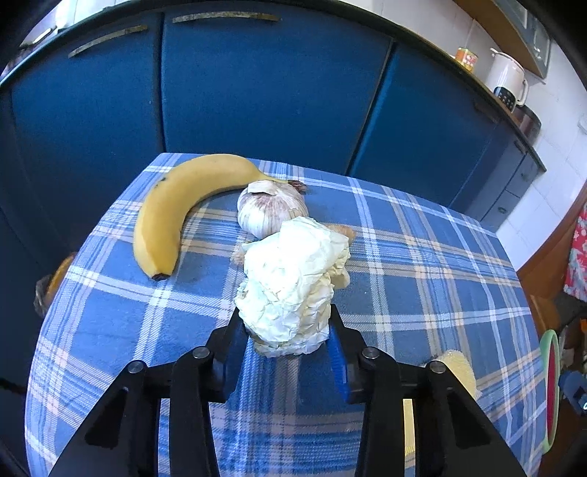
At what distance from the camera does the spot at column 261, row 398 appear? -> 10.4 cm.
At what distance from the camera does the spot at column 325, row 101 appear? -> 33.1 cm.
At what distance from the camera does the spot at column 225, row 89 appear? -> 28.1 cm.
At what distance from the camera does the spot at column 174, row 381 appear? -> 5.8 cm.
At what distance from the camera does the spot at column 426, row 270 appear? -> 18.3 cm.
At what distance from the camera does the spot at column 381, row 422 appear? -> 4.5 cm.
